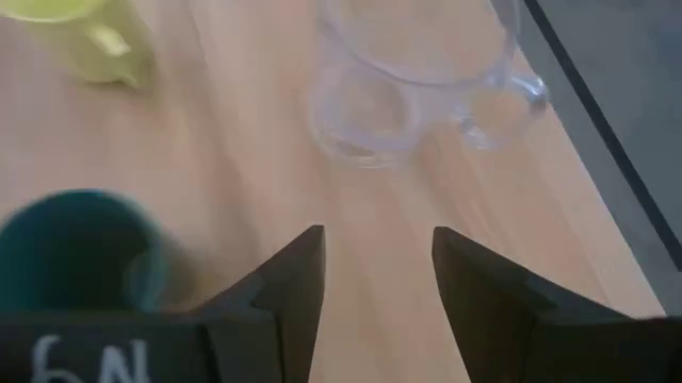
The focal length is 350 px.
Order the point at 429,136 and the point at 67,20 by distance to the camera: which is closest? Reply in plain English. The nearer one is the point at 67,20.
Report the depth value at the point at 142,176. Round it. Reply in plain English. The depth is 12 inches.
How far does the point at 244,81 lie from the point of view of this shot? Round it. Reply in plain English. Approximately 14 inches.
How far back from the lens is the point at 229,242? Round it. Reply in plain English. Close to 12 inches.
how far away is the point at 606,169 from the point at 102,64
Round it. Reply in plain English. I get 65 inches.
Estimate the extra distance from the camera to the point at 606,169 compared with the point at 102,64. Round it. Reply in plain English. 42 inches behind.
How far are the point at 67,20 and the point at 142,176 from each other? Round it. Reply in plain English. Close to 5 inches.
